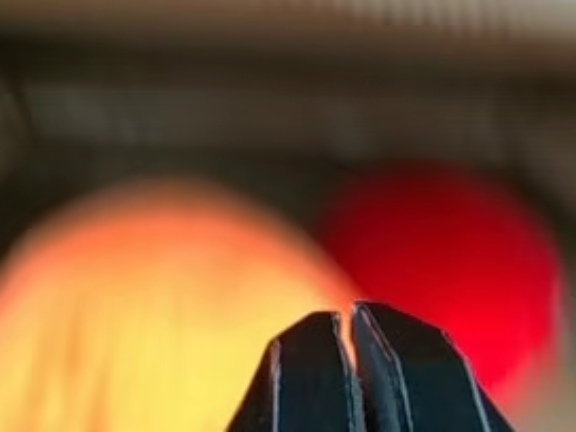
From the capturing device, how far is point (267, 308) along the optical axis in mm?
136

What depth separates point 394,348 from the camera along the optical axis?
0.078 m

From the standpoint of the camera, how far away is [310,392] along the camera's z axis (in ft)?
0.237

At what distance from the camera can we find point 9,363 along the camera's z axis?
12.9 centimetres

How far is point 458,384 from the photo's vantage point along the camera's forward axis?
73mm

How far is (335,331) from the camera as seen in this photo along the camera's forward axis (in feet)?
0.274
